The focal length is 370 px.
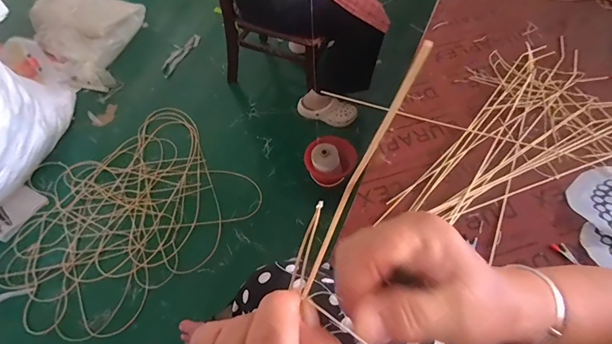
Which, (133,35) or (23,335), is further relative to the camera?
(133,35)

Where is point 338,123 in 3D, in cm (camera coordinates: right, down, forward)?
(13.6, -20.5, 157.1)

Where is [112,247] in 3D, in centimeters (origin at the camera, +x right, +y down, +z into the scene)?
(-71.8, 28.1, 136.0)

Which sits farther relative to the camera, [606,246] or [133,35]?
[133,35]

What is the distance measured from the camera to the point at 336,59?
1.535 metres

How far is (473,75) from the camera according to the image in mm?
841

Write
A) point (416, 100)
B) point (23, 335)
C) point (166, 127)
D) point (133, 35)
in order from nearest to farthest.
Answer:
point (416, 100), point (23, 335), point (166, 127), point (133, 35)

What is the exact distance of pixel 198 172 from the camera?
1514 millimetres

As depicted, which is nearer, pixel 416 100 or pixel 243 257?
pixel 416 100

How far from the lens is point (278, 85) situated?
1969 millimetres

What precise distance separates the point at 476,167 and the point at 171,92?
5.052 feet

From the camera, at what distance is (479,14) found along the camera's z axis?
94.3 centimetres

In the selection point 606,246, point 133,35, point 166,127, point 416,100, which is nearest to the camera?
point 606,246

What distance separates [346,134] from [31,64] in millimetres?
1565

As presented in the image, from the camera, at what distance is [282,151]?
62.40 inches

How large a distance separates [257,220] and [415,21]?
4.367 feet

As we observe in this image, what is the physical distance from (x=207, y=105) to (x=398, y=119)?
1.261m

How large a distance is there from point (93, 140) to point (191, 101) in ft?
1.616

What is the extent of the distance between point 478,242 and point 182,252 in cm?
103.4

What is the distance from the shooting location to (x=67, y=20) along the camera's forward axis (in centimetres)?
169.5

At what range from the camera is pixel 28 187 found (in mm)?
1513

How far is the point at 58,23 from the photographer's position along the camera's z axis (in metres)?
1.677

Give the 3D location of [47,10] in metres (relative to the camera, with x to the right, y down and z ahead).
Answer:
(-1.270, -0.793, 1.814)
